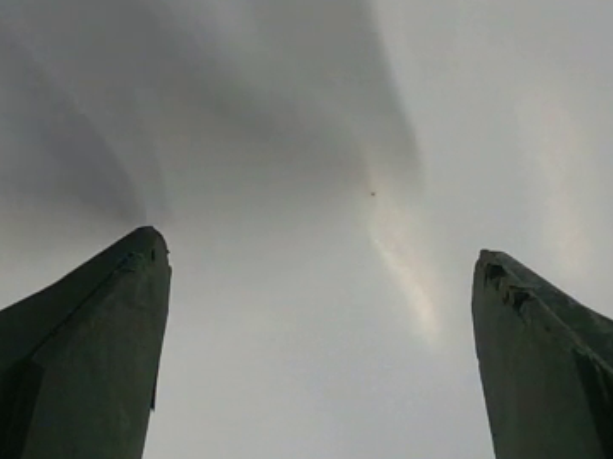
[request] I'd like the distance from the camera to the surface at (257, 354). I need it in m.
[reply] About 0.203 meters
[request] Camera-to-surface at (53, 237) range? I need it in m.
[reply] About 0.159 meters
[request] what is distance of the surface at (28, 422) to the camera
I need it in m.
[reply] About 0.083 meters
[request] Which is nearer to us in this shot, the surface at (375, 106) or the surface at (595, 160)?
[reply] The surface at (375, 106)
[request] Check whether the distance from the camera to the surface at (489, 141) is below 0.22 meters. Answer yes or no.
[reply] Yes
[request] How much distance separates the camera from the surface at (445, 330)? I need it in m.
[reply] About 0.220 meters
